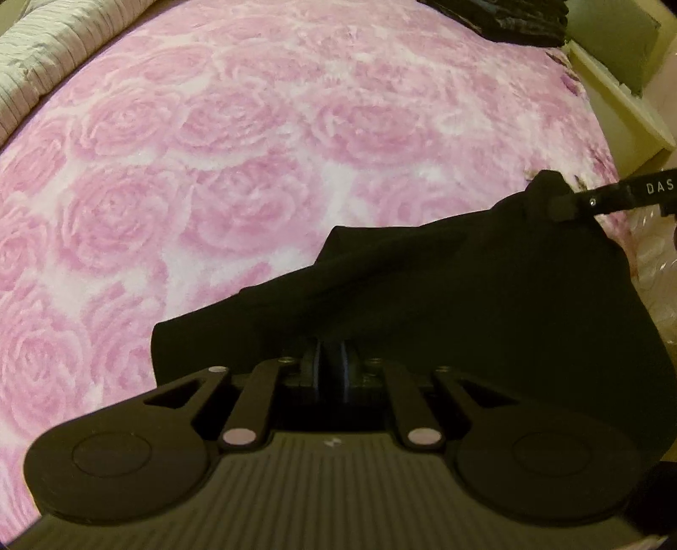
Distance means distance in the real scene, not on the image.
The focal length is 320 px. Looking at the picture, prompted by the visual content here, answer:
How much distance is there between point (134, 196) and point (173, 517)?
233 mm

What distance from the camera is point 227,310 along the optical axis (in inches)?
6.27

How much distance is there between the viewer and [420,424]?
65 millimetres

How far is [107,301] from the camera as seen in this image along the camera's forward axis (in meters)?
0.17

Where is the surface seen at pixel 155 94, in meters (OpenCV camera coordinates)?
(-0.194, -0.194, 0.257)

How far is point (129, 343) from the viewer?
159 millimetres

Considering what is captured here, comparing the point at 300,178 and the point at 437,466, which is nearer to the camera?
the point at 437,466

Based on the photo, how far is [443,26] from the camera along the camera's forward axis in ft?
1.29

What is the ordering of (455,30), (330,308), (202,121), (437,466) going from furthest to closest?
(455,30), (202,121), (330,308), (437,466)

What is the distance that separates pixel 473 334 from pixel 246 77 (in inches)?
12.41

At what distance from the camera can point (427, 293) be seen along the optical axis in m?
0.18

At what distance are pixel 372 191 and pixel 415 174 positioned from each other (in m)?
0.04

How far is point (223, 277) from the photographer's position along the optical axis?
0.18m

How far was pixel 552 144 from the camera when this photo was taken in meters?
0.29

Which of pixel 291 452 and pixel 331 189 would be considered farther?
pixel 331 189

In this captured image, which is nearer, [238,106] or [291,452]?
[291,452]

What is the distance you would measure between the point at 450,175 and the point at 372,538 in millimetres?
253

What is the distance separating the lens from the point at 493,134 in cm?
27.2

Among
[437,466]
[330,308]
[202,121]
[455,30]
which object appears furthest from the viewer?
[455,30]

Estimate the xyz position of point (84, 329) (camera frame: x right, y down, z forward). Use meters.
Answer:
(-0.168, 0.037, 0.158)

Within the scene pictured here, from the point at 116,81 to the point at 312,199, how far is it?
1.097 feet

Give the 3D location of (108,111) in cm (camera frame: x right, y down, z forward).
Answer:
(-25.2, -18.1, 24.6)

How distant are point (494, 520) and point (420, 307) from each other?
0.14 meters
